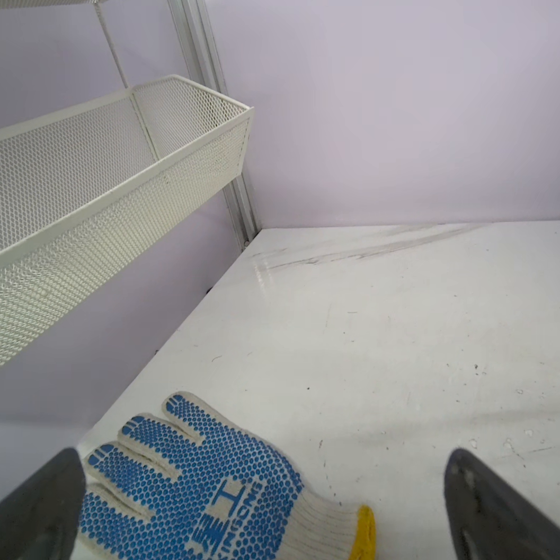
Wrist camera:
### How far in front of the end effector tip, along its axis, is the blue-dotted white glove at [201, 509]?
About 8 cm.

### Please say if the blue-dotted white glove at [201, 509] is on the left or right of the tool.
Left.

